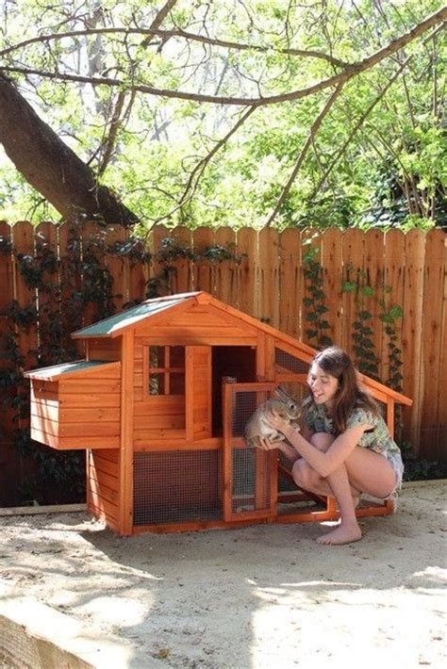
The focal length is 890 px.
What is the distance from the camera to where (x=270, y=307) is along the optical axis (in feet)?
23.3

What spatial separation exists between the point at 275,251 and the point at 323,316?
672 millimetres

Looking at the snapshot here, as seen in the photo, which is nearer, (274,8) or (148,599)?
(148,599)

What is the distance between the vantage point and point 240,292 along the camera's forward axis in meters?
7.01

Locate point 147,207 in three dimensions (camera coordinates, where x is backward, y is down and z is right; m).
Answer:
(-9.31, -1.33, -0.80)

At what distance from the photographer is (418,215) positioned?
11172mm

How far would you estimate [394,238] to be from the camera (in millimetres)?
7465

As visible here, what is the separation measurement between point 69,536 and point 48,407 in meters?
0.79

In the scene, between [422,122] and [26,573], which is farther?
[422,122]

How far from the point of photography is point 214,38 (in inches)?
289

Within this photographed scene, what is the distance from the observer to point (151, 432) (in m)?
5.18

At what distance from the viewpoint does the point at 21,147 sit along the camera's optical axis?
730 cm

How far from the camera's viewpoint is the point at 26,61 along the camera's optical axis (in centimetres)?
785

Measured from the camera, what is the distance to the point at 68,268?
21.6ft

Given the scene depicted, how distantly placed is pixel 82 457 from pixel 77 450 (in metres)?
0.06

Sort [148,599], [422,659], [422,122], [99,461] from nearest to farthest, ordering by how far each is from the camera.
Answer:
[422,659], [148,599], [99,461], [422,122]

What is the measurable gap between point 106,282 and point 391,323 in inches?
96.4

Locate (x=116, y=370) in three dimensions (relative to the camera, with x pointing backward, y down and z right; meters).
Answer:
(-5.07, 0.21, -0.61)

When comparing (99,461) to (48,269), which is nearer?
(99,461)

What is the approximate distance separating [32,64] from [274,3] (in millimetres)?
2186

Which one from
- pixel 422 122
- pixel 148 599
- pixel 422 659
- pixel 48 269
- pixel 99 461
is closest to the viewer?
pixel 422 659

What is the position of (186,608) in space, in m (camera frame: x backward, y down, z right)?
(-3.76, 1.16, -0.16)

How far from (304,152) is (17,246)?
244cm
